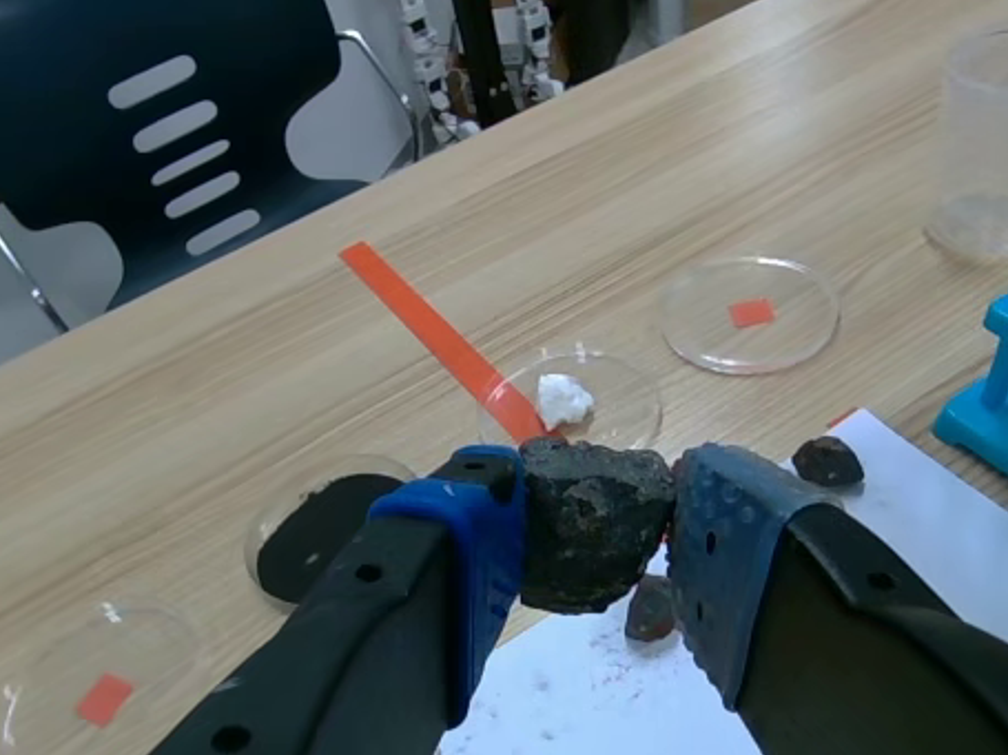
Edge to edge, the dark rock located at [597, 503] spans 2.3 centimetres.
